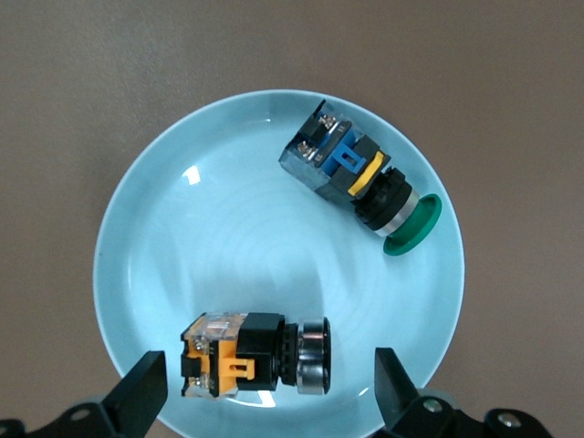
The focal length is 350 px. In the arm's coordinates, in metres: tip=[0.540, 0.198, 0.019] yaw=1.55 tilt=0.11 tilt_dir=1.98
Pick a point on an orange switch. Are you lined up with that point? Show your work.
Orange switch: at (246, 356)
Going straight down, the gripper lands at: (272, 356)
Offset right in the picture ~ -0.012 m
Offset up in the picture ~ 0.004 m
Picture right, in the arm's axes = (cos(yaw), sin(yaw)) = (cos(1.55), sin(1.55)) = (0.021, 1.000)
Picture up, in the arm's axes = (-sin(yaw), cos(yaw)) = (-1.000, 0.021)
Move = offset right * picture right + offset up * picture up = -0.012 * (0.021, 1.000) + 0.004 * (-1.000, 0.021) = (-0.004, -0.012) m
Target = tip + move = (0.540, 0.198) + (-0.004, -0.012) = (0.536, 0.186) m
Distance to move = sqrt((-0.004)**2 + (-0.012)**2) = 0.013 m
Lined up (within 0.02 m)? 0.013 < 0.02, so yes
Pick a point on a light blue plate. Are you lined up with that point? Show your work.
Light blue plate: at (228, 228)
Going straight down, the gripper lands at: (272, 356)
Offset right in the picture ~ -0.021 m
Offset up in the picture ~ 0.059 m
Picture right, in the arm's axes = (cos(yaw), sin(yaw)) = (cos(1.55), sin(1.55)) = (0.021, 1.000)
Picture up, in the arm's axes = (-sin(yaw), cos(yaw)) = (-1.000, 0.021)
Move = offset right * picture right + offset up * picture up = -0.021 * (0.021, 1.000) + 0.059 * (-1.000, 0.021) = (-0.059, -0.020) m
Target = tip + move = (0.540, 0.198) + (-0.059, -0.020) = (0.481, 0.178) m
Distance to move = sqrt((-0.059)**2 + (-0.020)**2) = 0.062 m
Lined up (within 0.02 m)? 0.062 >= 0.02, so no
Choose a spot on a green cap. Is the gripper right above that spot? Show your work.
Green cap: at (415, 226)
Going straight down, the gripper lands at: (272, 356)
Offset right in the picture ~ 0.071 m
Offset up in the picture ~ 0.058 m
Picture right, in the arm's axes = (cos(yaw), sin(yaw)) = (cos(1.55), sin(1.55)) = (0.021, 1.000)
Picture up, in the arm's axes = (-sin(yaw), cos(yaw)) = (-1.000, 0.021)
Move = offset right * picture right + offset up * picture up = 0.071 * (0.021, 1.000) + 0.058 * (-1.000, 0.021) = (-0.057, 0.072) m
Target = tip + move = (0.540, 0.198) + (-0.057, 0.072) = (0.483, 0.270) m
Distance to move = sqrt((-0.057)**2 + 0.072**2) = 0.092 m
Lined up (within 0.02 m)? 0.092 >= 0.02, so no
